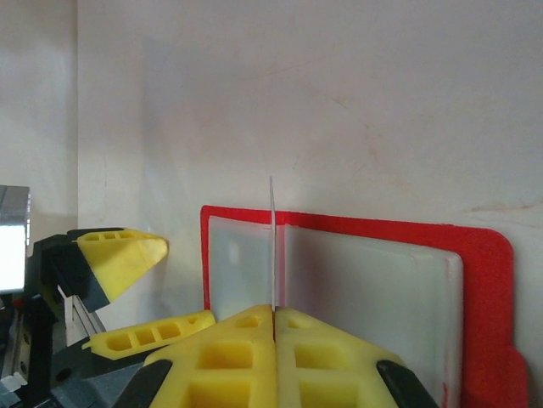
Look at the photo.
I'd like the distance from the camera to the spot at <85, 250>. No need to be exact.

The spot at <85, 250> has a depth from the camera of 0.24 meters.

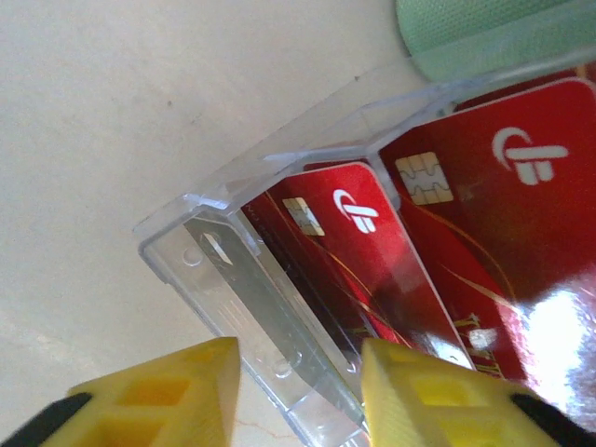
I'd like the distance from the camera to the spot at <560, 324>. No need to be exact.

The spot at <560, 324> has a depth from the camera of 0.07 meters.

